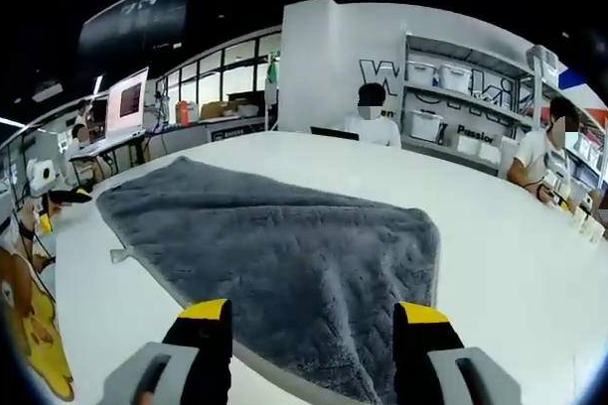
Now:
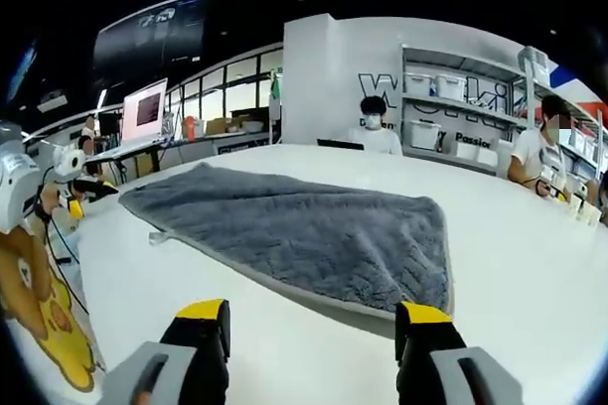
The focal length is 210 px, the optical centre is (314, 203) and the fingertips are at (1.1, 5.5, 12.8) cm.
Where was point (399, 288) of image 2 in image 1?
[358, 357]
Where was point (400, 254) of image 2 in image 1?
[373, 302]
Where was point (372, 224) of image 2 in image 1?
[347, 251]
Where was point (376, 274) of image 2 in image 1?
[328, 341]
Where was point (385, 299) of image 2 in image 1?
[333, 378]
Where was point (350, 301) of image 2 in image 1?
[291, 373]
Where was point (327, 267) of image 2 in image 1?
[277, 318]
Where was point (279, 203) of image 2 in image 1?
[243, 218]
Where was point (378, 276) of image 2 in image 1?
[330, 344]
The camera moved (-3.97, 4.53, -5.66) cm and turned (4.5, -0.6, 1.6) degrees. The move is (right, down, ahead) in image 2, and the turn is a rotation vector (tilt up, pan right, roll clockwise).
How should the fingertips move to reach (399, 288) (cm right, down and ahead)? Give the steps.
Same point in image 1: (358, 357)
Lens distortion: too large to triangulate
Depth by eye ≈ 16.3 cm
Right of the camera ≈ 7.5 cm
Down from the camera ≈ 7.5 cm
Offset = (right, down, depth) - fingertips = (7.5, 7.5, 16.3) - (1.1, 5.5, 12.8) = (6.4, 2.0, 3.5) cm
Between the fingers? no
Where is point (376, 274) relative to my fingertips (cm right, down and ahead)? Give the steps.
Same point in image 1: (328, 341)
Lens distortion: too large to triangulate
Depth by eye ≈ 18.3 cm
Right of the camera ≈ 5.8 cm
Down from the camera ≈ 6.6 cm
Offset = (right, down, depth) - fingertips = (5.8, 6.6, 18.3) - (1.1, 5.5, 12.8) = (4.7, 1.1, 5.5) cm
Between the fingers? no
